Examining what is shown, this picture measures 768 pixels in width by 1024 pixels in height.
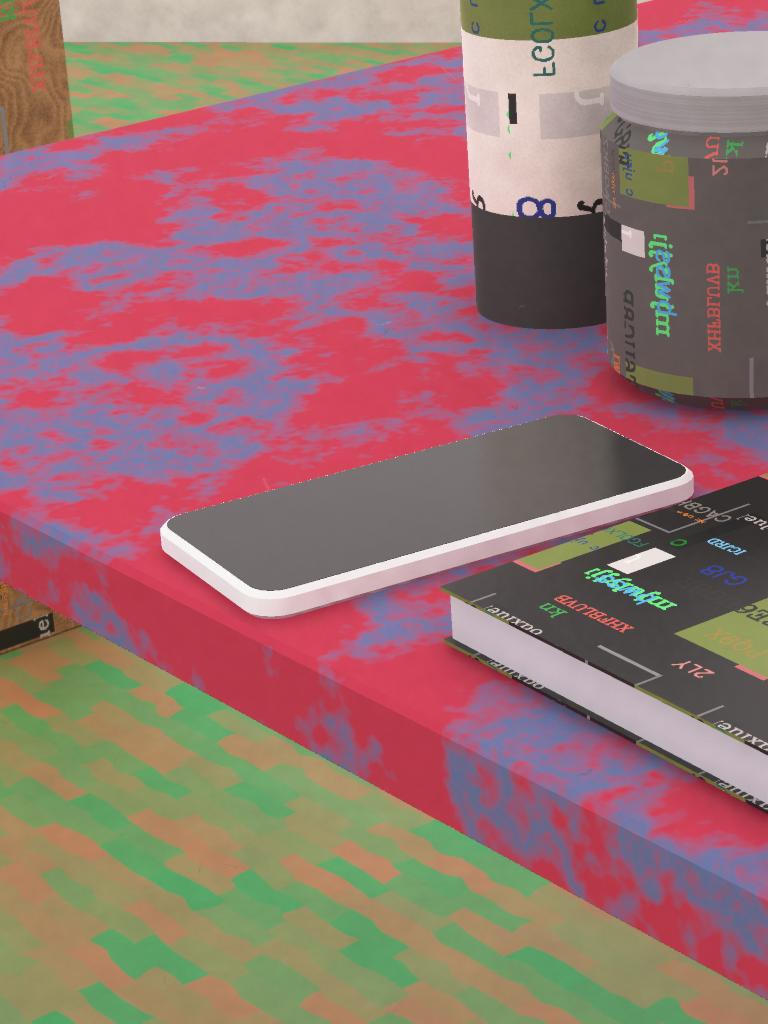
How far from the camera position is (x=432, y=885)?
6.307 feet

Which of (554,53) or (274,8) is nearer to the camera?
(554,53)

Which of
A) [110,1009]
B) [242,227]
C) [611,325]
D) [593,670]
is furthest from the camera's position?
[110,1009]

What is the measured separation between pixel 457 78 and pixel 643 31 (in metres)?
0.125

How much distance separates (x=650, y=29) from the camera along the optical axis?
1353mm

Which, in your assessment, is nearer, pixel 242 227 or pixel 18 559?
pixel 18 559

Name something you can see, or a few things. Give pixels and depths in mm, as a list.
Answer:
- phone (421, 514): 746 mm

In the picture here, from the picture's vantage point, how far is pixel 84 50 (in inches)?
184.55

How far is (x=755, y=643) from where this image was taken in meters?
0.633

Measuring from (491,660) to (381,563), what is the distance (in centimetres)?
6.0

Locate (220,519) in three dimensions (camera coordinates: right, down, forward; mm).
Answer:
(-46, 2, 753)

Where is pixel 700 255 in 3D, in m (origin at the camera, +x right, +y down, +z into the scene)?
(0.096, -0.078, 0.805)

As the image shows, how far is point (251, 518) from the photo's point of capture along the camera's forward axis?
0.752 m

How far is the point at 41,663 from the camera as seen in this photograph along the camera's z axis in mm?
2320

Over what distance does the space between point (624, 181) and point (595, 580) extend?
18.7 centimetres

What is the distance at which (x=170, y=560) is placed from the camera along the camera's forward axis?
748mm

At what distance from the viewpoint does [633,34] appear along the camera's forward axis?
2.940 feet

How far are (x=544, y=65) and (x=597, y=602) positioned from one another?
27.9 cm
